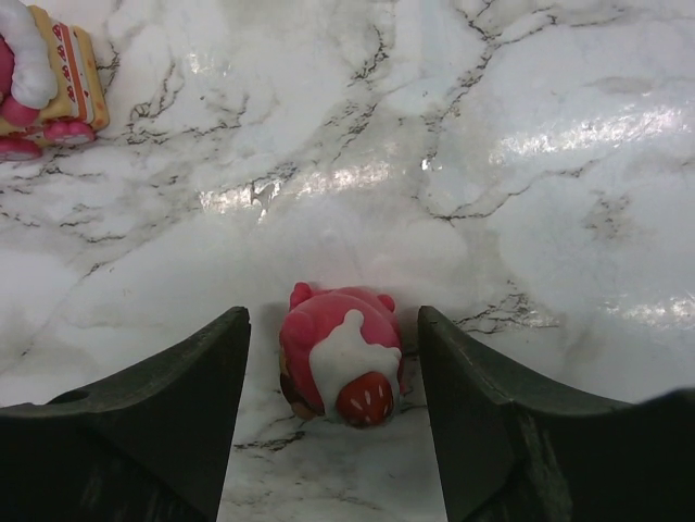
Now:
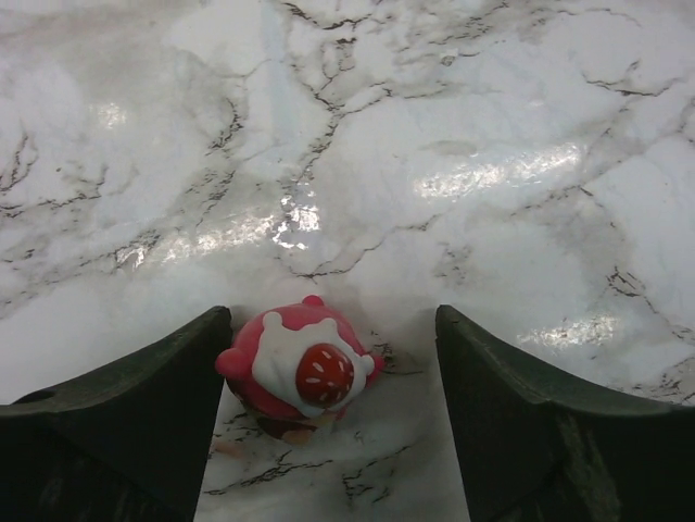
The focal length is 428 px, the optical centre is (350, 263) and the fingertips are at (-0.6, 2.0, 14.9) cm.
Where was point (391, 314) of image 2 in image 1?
[531, 264]
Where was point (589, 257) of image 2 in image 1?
out of view
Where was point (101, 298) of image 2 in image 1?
[238, 226]
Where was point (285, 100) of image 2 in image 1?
[435, 28]
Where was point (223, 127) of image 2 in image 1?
[367, 57]
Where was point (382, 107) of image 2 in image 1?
[544, 36]
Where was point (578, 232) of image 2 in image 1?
out of view
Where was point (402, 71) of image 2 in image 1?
out of view
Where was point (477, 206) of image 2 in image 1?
[642, 152]
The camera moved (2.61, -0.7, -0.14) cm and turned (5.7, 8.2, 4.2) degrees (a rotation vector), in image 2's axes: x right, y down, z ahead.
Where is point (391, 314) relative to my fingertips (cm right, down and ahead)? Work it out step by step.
In image 1: (531, 264)
Lens distortion: small
Corrected for the turn = (531, 264) rotated by (-5.7, -8.2, -4.2) degrees = (464, 295)
Shift in x = 464 - 391 = 73 px
Pixels from centre = 464 - 350 = 114 px
Depth = (focal length · move right - pixels from centre · move ahead) / shift = (428 · 2.61 - 114 · (-0.14)) / 73 = (1117.08 - (-15.96)) / 73 = 1133.04 / 73 = 15.5 cm
Right of the camera = (x - centre x) · depth / focal length = (391 - 350) · 15.5 / 428 = 1.5 cm
Down from the camera = (y - centre y) · depth / focal length = (314 - 263) · 15.5 / 428 = 1.8 cm
Offset = (right, down, depth) - fingertips = (1.5, 1.8, 15.5) - (-0.6, 2.0, 14.9) = (2.1, -0.2, 0.6) cm
Is that point where the fingertips would close? maybe
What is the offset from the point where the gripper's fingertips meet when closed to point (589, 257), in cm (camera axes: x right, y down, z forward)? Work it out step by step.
In image 1: out of view, so can't triangulate
Estimated depth ≈ 15.2 cm
Right of the camera = (x - centre x) · depth / focal length = (589 - 350) · 15.2 / 428 = 8.5 cm
Down from the camera = (y - centre y) · depth / focal length = (257 - 263) · 15.2 / 428 = -0.2 cm
Offset = (right, down, depth) - fingertips = (8.5, -0.2, 15.2) - (-0.6, 2.0, 14.9) = (9.1, -2.2, 0.3) cm
Is that point where the fingertips would close? no
